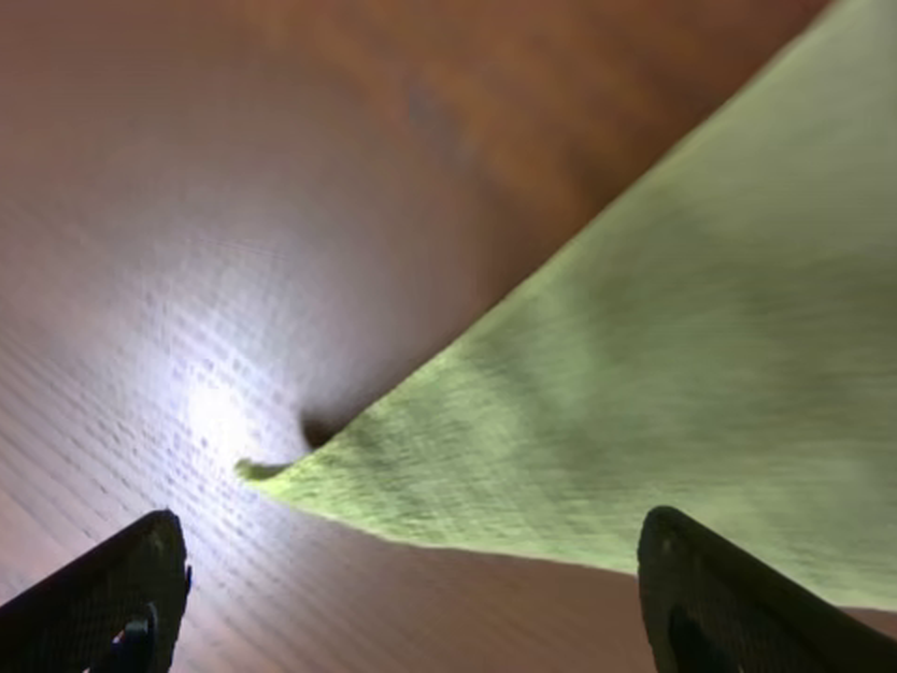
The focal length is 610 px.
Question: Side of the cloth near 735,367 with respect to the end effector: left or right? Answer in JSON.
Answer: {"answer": "right"}

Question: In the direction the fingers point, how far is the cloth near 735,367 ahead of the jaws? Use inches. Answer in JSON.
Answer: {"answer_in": 2.7}

